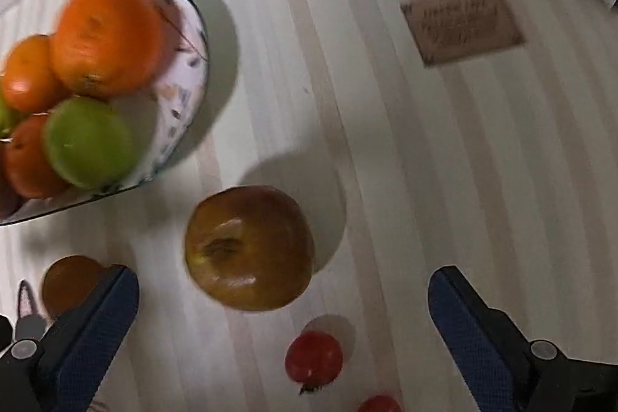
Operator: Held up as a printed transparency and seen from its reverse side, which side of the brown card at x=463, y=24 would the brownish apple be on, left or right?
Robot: right
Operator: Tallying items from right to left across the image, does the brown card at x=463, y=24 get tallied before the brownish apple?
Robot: yes
